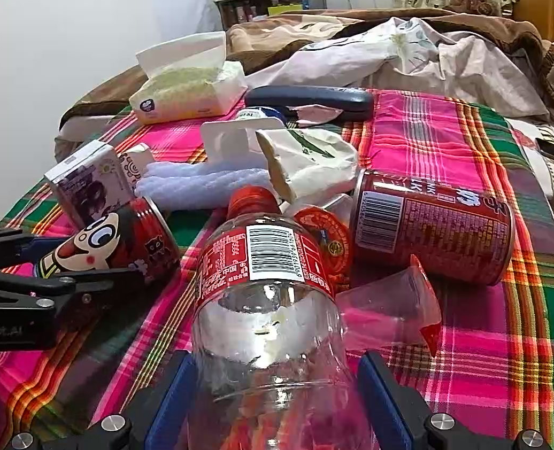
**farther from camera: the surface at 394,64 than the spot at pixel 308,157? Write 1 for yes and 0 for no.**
1

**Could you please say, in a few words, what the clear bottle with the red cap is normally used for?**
Holding a drink.

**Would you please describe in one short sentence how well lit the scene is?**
The scene is brightly and fairly evenly lit.

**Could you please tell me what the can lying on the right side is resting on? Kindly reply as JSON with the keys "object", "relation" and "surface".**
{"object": "can", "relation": "on", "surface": "plaid cloth"}

